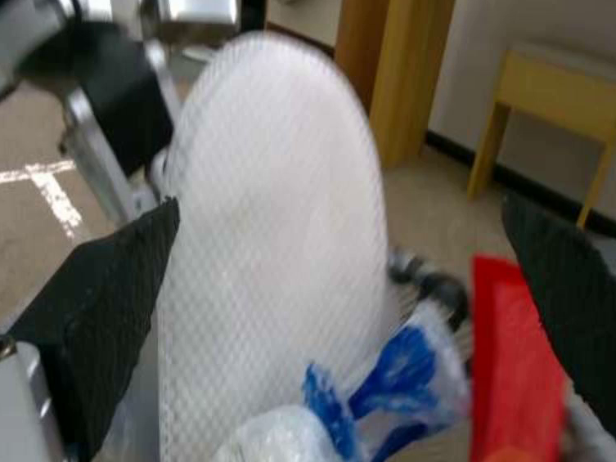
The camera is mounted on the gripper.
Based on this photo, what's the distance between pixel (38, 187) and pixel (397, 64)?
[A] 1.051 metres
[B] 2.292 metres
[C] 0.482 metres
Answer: [A]
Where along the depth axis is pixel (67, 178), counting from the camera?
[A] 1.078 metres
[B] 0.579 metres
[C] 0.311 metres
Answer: [A]
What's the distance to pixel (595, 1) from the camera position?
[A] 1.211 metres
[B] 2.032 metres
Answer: [A]
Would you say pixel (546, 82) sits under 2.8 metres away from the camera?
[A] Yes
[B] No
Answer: [A]
